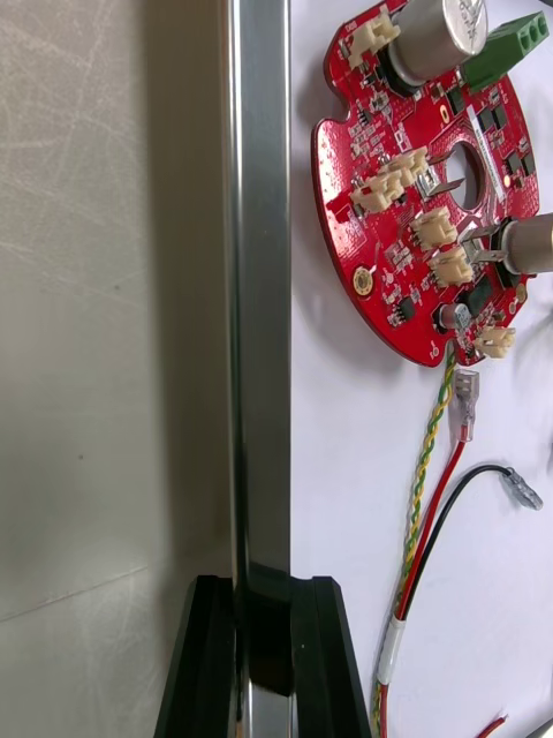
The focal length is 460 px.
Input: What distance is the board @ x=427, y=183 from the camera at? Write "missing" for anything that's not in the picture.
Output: 12 centimetres
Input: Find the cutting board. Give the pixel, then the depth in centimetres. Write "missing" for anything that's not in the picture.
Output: missing
